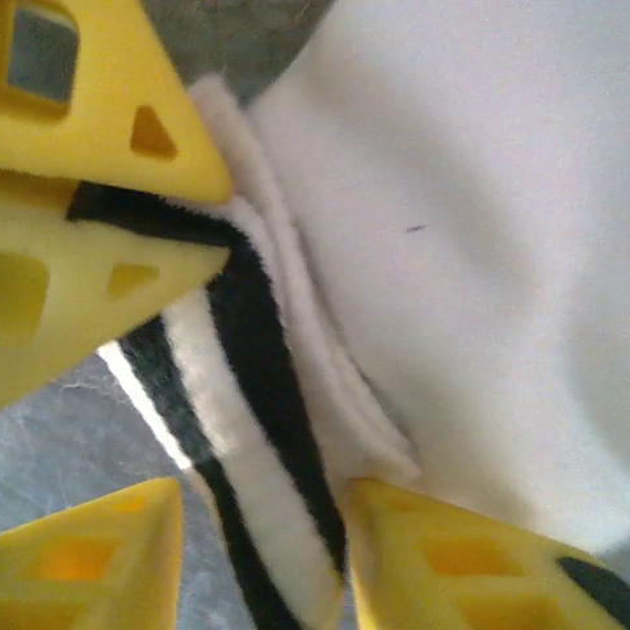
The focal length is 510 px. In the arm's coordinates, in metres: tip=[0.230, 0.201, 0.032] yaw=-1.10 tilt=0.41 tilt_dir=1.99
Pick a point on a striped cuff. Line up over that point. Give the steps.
Striped cuff: at (247, 394)
Going straight down, the gripper lands at: (267, 503)
Offset right in the image ≈ 0.000 m
Offset up in the image ≈ 0.029 m
Image right, in the arm's axes = (cos(yaw), sin(yaw)) = (cos(-1.10), sin(-1.10)) = (0.454, -0.891)
Image up, in the arm's axes = (-sin(yaw), cos(yaw)) = (0.891, 0.454)
Move = offset right × image right + offset up × image up = 0.000 × (0.454, -0.891) + 0.029 × (0.891, 0.454) = (0.026, 0.013) m
Target = tip + move = (0.230, 0.201) + (0.026, 0.013) = (0.256, 0.214) m
Length of the move = √(0.026² + 0.013²) = 0.029 m
Already lined up (within 0.02 m)? 0.029 ≥ 0.02, so no
